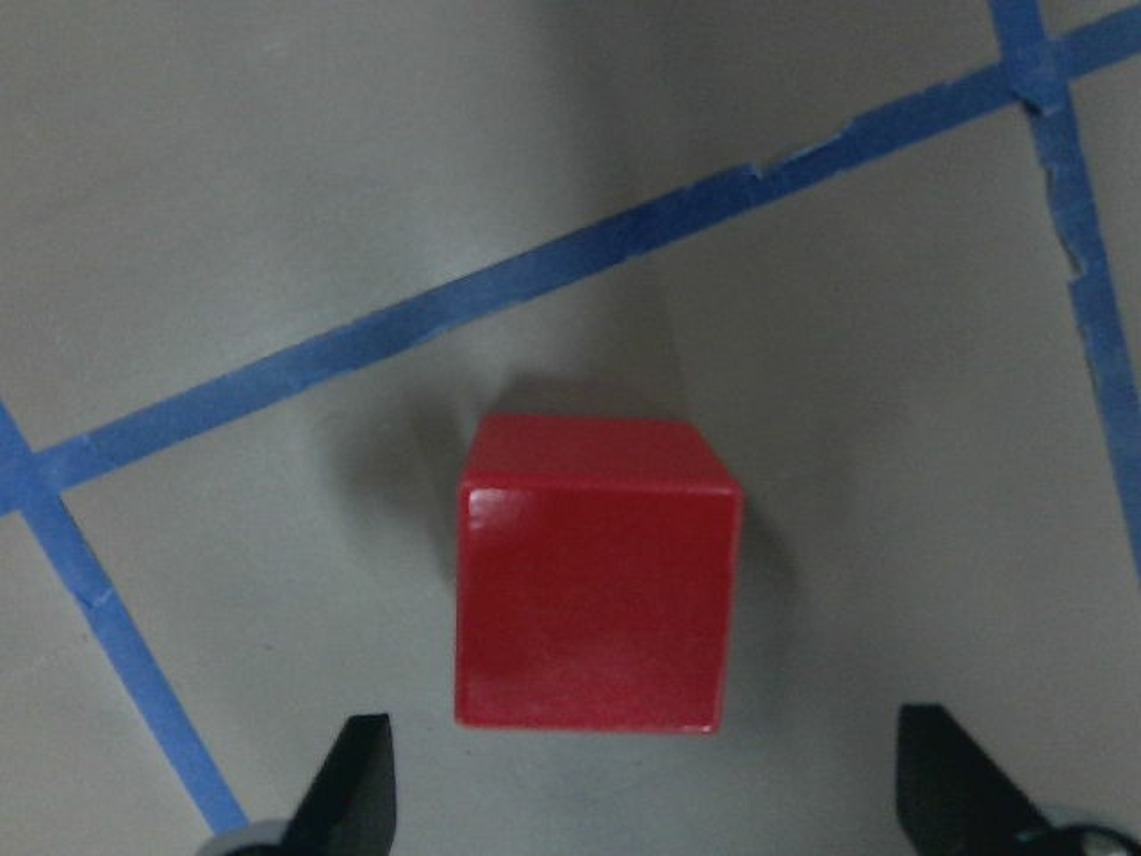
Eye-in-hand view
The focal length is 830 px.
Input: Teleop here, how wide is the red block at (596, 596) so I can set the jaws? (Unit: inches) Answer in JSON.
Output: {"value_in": 1.9}
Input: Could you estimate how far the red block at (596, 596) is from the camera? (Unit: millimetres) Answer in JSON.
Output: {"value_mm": 145}
